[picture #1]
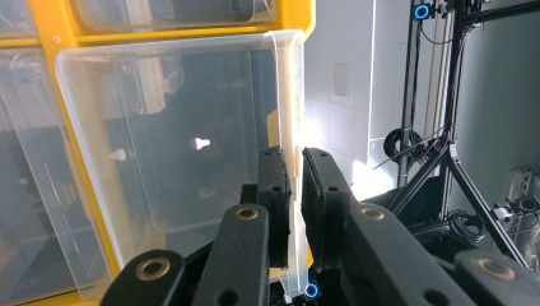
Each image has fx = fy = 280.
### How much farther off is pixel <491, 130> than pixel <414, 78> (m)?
0.51 m

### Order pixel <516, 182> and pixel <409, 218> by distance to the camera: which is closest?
pixel <409, 218>

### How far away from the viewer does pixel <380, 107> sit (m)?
1.91 m

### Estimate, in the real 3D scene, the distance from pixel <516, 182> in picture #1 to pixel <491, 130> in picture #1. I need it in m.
0.60 m

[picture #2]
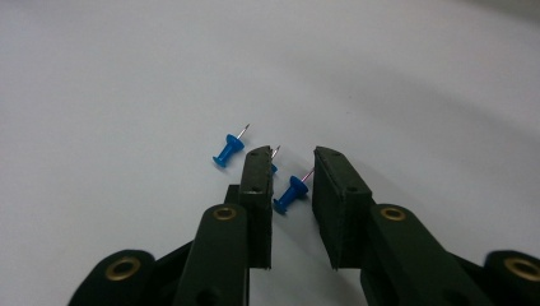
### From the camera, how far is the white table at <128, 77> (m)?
0.15 m

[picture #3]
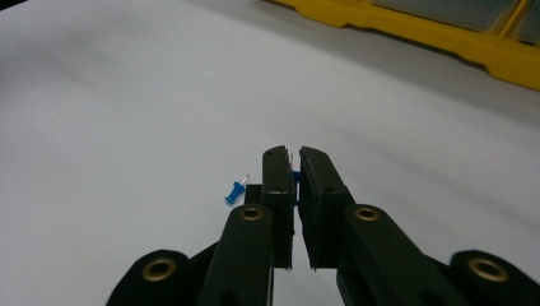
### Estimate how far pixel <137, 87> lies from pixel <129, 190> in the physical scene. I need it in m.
0.11 m

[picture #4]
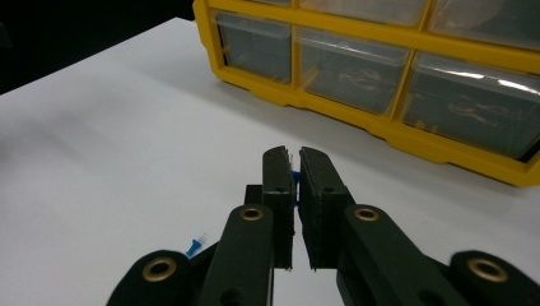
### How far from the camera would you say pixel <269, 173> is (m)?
0.09 m

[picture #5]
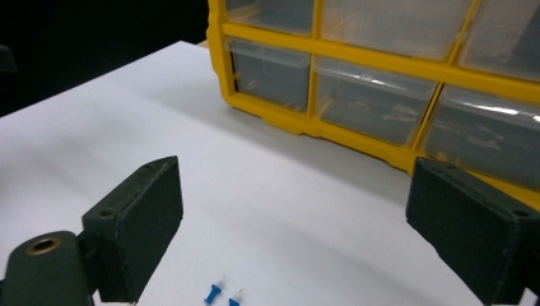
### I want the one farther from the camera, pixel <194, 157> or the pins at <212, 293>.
pixel <194, 157>

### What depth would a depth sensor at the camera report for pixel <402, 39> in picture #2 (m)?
0.15 m

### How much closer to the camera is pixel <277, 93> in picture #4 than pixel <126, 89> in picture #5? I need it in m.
0.11 m

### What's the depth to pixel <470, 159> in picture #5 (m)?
0.26 m

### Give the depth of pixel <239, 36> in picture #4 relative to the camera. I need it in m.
0.35 m

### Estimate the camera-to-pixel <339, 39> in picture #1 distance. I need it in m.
2.06 m

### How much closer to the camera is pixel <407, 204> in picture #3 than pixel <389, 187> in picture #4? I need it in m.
0.10 m

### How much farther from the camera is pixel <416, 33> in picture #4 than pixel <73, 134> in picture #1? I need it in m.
0.13 m

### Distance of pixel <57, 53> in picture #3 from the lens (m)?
0.30 m

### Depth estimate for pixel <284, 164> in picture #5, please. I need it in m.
0.32 m

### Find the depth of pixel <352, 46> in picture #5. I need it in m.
0.26 m

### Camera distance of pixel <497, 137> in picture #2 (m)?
0.12 m

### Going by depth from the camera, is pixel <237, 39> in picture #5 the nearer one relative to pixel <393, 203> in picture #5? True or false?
false

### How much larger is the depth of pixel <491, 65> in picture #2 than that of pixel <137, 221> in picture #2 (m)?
0.03 m

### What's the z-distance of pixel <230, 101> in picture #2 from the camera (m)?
0.14 m

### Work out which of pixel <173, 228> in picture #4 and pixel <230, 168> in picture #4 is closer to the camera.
pixel <173, 228> in picture #4

